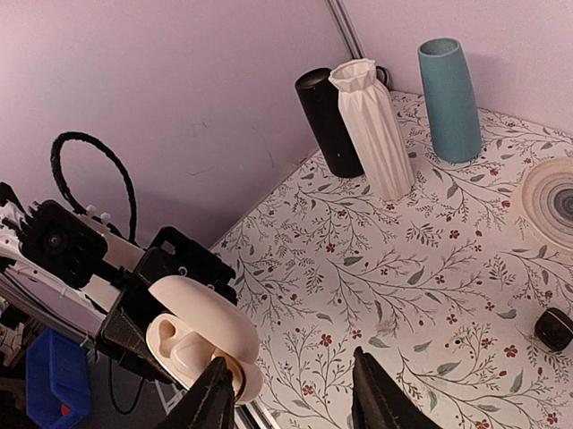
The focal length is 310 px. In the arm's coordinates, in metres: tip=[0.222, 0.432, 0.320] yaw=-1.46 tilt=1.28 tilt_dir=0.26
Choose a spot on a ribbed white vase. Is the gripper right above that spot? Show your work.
Ribbed white vase: at (364, 103)
Spot straight below the gripper: (407, 421)
Error right in the picture ≈ 0.069 m (measured parallel to the ground, though from here the point appears left of the landing spot)
Error up in the picture ≈ 0.351 m
Picture right, in the arm's axes = (cos(yaw), sin(yaw)) = (cos(-1.46), sin(-1.46)) = (0.111, -0.994)
Picture up, in the arm's axes = (-sin(yaw), cos(yaw)) = (0.994, 0.111)
Move = error right * picture right + error up * picture up = 0.069 * (0.111, -0.994) + 0.351 * (0.994, 0.111) = (0.357, -0.030) m
Goal = tip + move = (0.222, 0.432) + (0.357, -0.030) = (0.579, 0.402) m
Distance to move = sqrt(0.357^2 + (-0.030)^2) = 0.358 m
Lined up (within 0.02 m)? 0.358 >= 0.02, so no
